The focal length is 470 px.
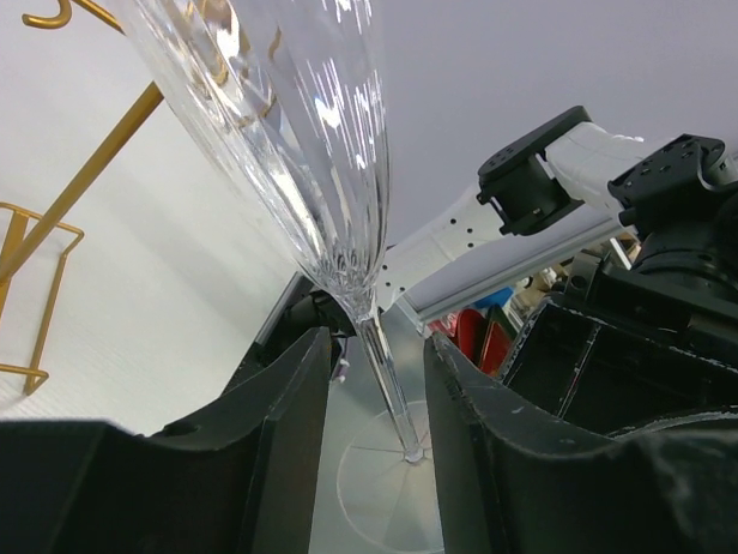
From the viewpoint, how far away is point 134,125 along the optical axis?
0.912 feet

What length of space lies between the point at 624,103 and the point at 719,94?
127mm

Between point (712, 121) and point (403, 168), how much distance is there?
1.588 feet

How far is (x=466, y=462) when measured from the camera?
0.255ft

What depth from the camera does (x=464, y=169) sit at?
0.825 m

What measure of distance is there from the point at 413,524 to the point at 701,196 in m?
0.632

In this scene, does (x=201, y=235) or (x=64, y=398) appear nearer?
(x=64, y=398)

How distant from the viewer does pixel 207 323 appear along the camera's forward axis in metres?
0.582

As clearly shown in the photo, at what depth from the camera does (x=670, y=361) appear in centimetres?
16.2

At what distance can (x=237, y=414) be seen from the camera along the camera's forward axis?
0.082 metres

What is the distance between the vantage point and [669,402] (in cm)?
15.9

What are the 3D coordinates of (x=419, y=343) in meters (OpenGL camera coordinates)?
(0.106, -0.138, -0.969)

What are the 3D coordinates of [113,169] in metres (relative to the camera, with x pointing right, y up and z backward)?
(-0.312, 0.131, -0.570)

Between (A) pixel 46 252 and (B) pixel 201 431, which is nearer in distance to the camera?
(B) pixel 201 431

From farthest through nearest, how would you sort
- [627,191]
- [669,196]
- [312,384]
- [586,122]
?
[586,122], [627,191], [669,196], [312,384]

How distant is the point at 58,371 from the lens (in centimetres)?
42.6

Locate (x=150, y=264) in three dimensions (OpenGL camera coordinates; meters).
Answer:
(-0.259, 0.015, -0.553)

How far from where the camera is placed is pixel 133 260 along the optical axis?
0.538 m

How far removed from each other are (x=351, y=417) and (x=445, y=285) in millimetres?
390

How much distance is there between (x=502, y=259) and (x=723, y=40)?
0.469 metres

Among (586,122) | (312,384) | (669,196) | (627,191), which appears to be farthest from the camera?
(586,122)

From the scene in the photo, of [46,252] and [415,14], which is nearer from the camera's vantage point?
[46,252]

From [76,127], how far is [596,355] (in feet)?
2.010
